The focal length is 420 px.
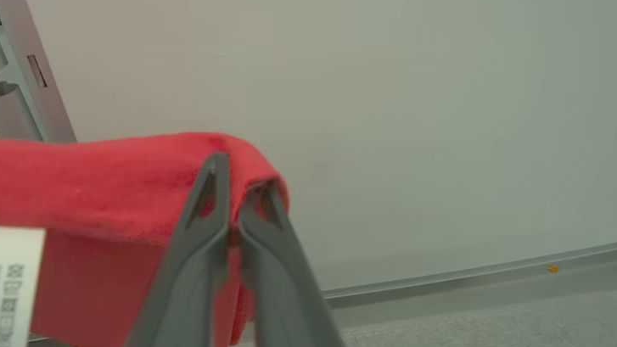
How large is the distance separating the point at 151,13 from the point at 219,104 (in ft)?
0.389

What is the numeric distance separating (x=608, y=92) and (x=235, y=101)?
1.447 ft

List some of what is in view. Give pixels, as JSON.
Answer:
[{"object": "garment", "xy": [75, 193]}]

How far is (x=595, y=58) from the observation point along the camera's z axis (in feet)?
1.718

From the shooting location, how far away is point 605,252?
0.720m

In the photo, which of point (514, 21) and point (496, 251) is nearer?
point (514, 21)

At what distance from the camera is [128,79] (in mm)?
398

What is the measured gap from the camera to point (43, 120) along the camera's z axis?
15.71 inches

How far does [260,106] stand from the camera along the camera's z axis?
45.2cm

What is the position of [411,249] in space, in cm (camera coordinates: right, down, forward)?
(13.7, 10.2, 62.8)

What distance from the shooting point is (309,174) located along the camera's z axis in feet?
1.699

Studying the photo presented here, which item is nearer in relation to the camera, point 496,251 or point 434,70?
point 434,70

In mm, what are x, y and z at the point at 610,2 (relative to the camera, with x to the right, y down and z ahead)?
(316, -181, 487)

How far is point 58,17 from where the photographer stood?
34.6cm

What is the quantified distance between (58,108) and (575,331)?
47.6cm

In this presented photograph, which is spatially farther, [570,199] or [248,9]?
[570,199]

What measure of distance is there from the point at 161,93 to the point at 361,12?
0.717 ft

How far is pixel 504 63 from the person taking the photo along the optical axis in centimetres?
49.7
